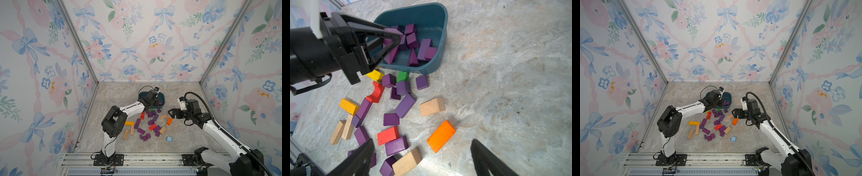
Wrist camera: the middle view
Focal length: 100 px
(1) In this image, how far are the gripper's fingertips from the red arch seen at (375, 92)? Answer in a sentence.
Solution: Distance from the claw tips to the red arch seen at (375, 92) is estimated at 28.4 centimeters.
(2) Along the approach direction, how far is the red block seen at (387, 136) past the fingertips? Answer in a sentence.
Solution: The forward offset of the red block seen at (387, 136) from the gripper's fingertips along the approach axis is 12.7 centimeters.
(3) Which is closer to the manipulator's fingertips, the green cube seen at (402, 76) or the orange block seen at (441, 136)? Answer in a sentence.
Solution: In the comparison of the green cube seen at (402, 76) and the orange block seen at (441, 136), the gripper's nearest is the orange block.
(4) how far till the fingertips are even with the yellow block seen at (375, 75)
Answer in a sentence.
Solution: The forward distance from the fingertips along the gripper's axis to the yellow block seen at (375, 75) is 25.5 centimeters.
